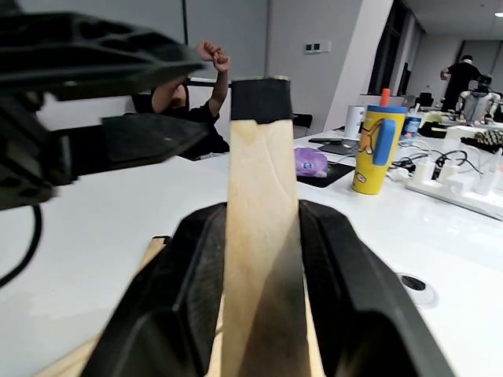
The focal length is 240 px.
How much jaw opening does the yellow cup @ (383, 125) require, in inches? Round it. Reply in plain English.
A grasp on the yellow cup @ (383, 125) requires a jaw opening of about 3 in.
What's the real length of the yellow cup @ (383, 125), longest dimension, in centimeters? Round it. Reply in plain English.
The physical length of the yellow cup @ (383, 125) comes to roughly 20 cm.
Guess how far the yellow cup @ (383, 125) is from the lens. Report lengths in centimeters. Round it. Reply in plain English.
The yellow cup @ (383, 125) lies at roughly 50 cm from the camera.
